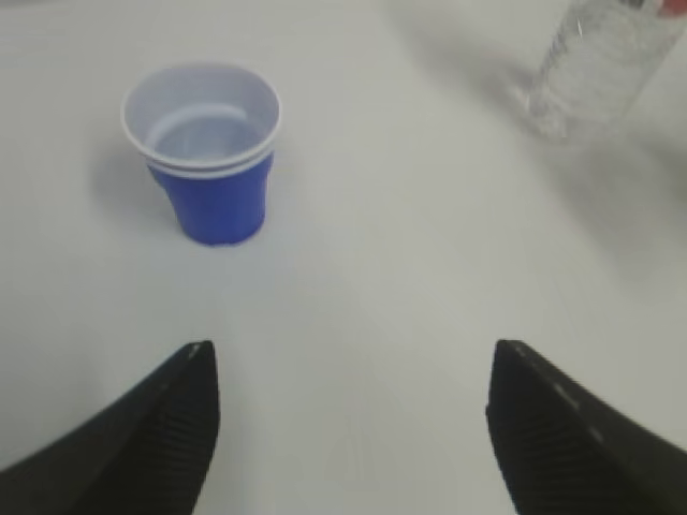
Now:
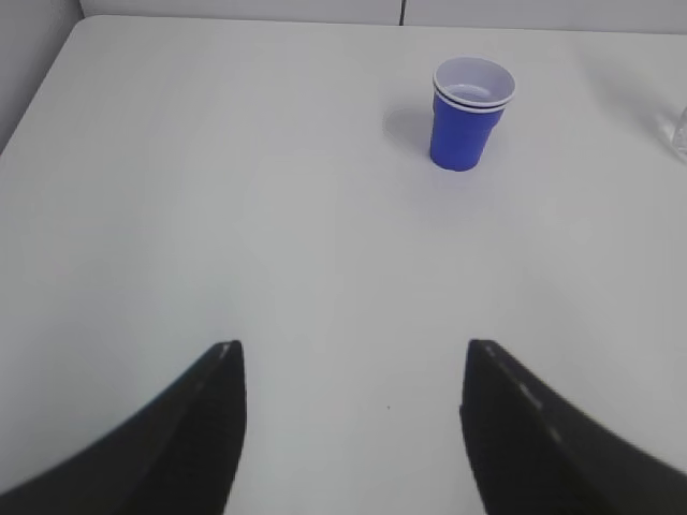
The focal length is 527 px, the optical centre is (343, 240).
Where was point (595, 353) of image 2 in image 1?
out of view
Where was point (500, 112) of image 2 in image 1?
[269, 157]
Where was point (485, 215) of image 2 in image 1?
[293, 321]
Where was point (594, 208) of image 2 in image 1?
[452, 253]
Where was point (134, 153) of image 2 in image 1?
out of view
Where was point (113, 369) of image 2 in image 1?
out of view
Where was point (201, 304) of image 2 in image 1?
out of view
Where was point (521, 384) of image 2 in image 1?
on the gripper
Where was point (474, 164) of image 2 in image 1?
[260, 225]
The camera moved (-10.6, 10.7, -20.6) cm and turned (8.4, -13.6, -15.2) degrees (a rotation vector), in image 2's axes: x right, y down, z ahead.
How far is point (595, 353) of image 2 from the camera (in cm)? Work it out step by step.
In image 1: out of view, so can't triangulate
Depth by eye ≈ 39.8 cm
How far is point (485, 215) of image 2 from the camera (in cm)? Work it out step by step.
In image 1: (293, 321)
Lens distortion: small
With the camera's turn undone = (293, 321) rotated by (-8.4, 13.6, 15.2) degrees = (387, 402)
Shift in y = 402 - 215 = 187 px
Pixels from centre = 402 - 240 = 162 px
Depth = (focal length * move down - pixels from centre * move ahead) / shift = (527 * 10.7 - 162 * (-20.6)) / 187 = (5638.9 - (-3337.2)) / 187 = 8976.1 / 187 = 48.0 cm
